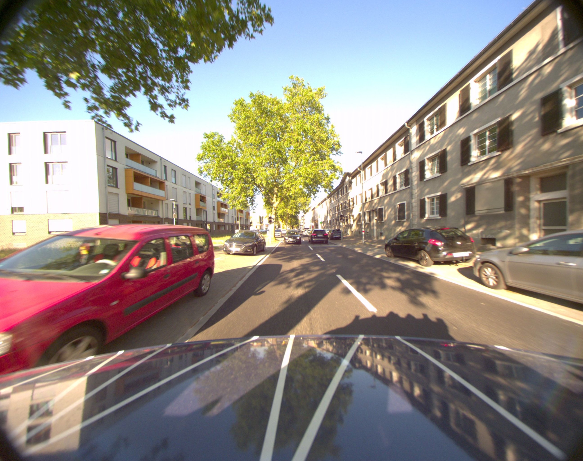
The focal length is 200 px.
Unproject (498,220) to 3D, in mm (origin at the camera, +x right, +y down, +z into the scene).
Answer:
(9637, -567, 9564)

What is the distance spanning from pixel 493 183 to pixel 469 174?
1.75m

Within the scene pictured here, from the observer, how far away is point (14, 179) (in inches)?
828

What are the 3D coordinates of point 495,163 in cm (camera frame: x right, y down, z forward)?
(971, -329, 979)

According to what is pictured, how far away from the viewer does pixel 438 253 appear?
728cm

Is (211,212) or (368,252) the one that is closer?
(368,252)

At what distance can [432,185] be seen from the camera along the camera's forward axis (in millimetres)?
14255

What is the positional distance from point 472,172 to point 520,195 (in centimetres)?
289

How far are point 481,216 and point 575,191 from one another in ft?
11.2

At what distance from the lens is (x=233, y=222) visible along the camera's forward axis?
67660mm

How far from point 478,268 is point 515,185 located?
6.81m

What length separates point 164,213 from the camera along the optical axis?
3157cm

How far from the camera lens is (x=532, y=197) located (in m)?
8.56

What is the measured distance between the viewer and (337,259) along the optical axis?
1103 cm

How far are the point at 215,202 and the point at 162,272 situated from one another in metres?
52.8

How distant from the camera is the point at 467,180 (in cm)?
1137

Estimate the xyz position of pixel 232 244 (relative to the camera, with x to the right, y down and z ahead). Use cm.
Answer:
(-338, 66, 1150)

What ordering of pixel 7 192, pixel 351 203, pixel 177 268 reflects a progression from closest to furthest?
pixel 177 268 < pixel 7 192 < pixel 351 203

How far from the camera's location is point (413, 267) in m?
8.50

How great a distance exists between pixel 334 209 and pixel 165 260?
152 feet

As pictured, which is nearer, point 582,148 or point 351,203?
point 582,148

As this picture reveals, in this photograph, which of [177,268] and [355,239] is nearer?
[177,268]

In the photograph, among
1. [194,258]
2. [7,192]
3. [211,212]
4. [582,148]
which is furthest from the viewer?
[211,212]
